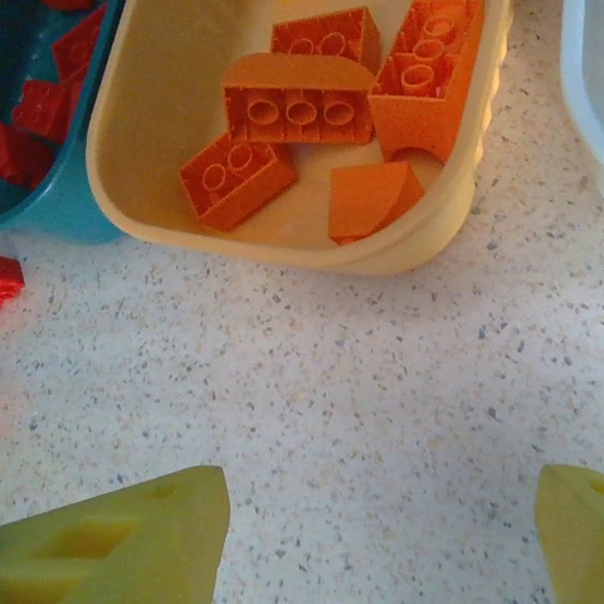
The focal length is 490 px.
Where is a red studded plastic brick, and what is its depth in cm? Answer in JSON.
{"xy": [6, 151], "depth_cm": 27.4}
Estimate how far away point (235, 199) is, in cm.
22.6
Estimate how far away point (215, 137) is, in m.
0.251
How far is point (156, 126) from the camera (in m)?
0.224
